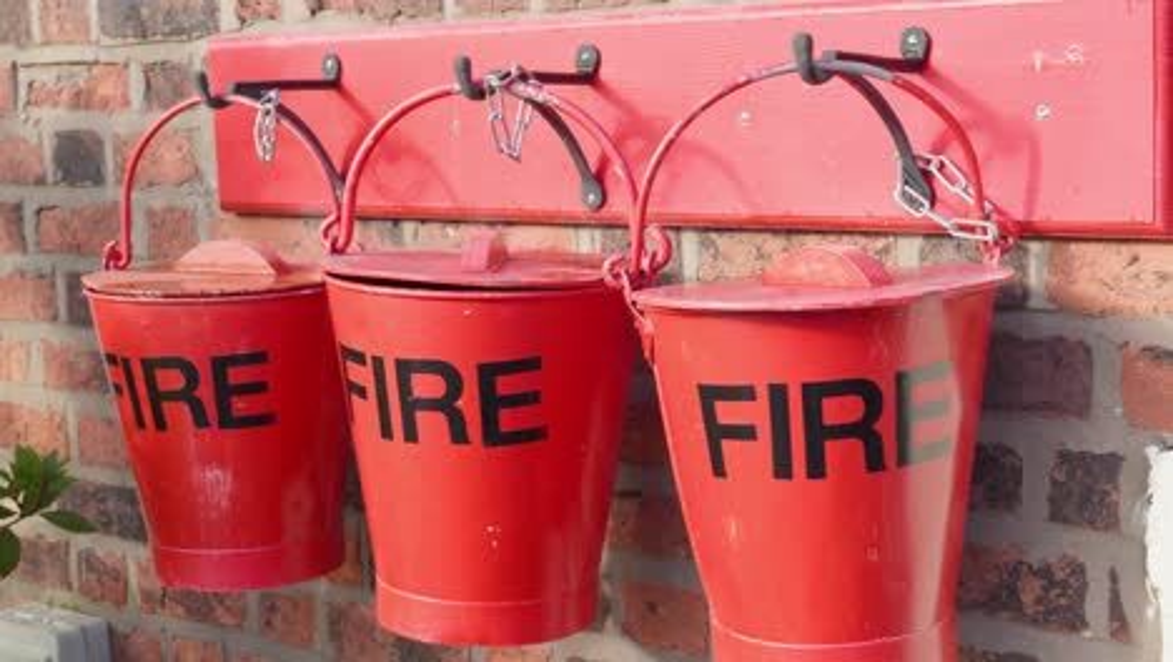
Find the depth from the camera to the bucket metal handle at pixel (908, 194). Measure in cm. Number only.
219.0
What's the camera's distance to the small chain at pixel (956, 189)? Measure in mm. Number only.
2156
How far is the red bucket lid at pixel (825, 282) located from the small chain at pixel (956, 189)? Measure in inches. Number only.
7.2
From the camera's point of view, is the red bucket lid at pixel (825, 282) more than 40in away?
Yes.
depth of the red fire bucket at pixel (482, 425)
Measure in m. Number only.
2.177
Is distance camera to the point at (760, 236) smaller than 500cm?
Yes.
